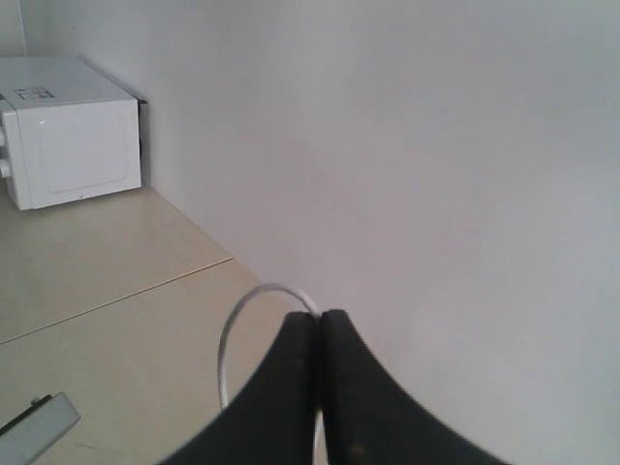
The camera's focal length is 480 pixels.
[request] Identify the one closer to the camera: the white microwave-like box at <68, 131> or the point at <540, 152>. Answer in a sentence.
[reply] Looking at the white microwave-like box at <68, 131> and the point at <540, 152>, the camera sits closer to the point at <540, 152>.
